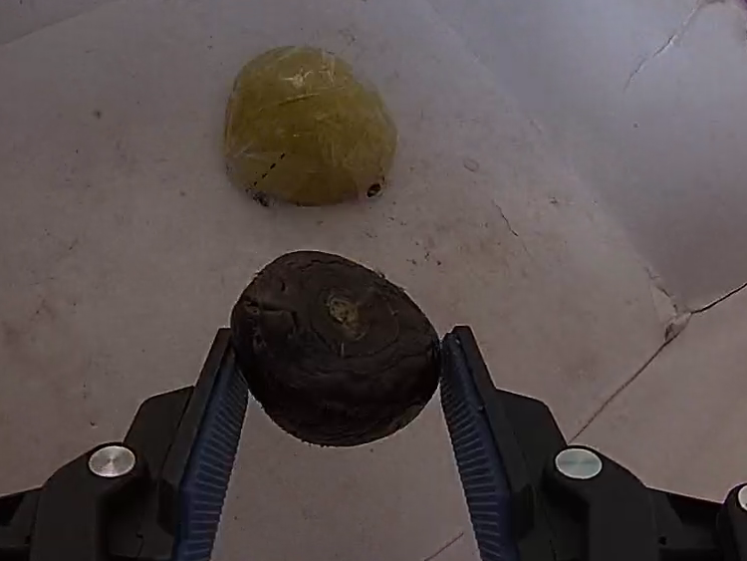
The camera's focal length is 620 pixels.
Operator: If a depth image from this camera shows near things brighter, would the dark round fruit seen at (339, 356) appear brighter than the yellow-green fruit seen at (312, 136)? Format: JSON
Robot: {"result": "yes"}
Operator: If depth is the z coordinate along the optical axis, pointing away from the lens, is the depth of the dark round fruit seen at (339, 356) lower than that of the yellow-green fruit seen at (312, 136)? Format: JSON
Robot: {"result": "yes"}
